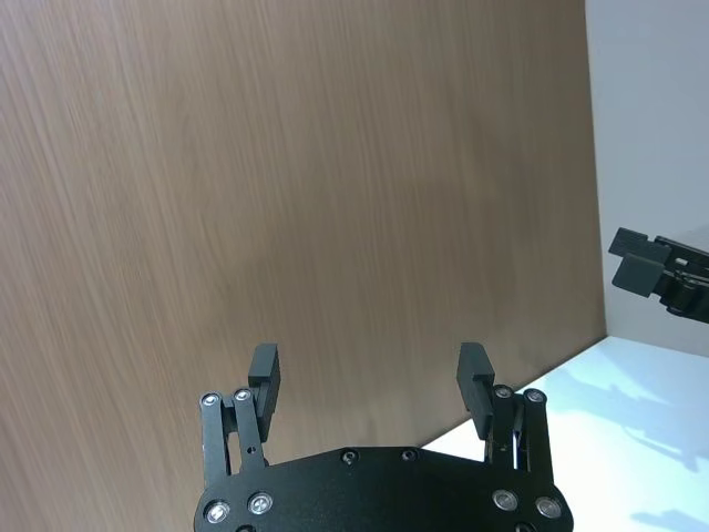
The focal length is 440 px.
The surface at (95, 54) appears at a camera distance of 36.8 cm.
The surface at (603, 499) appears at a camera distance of 46.4 cm.
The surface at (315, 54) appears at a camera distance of 47.2 cm.
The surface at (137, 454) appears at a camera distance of 41.9 cm.
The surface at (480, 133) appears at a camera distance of 60.5 cm.
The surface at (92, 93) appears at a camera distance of 37.0 cm.
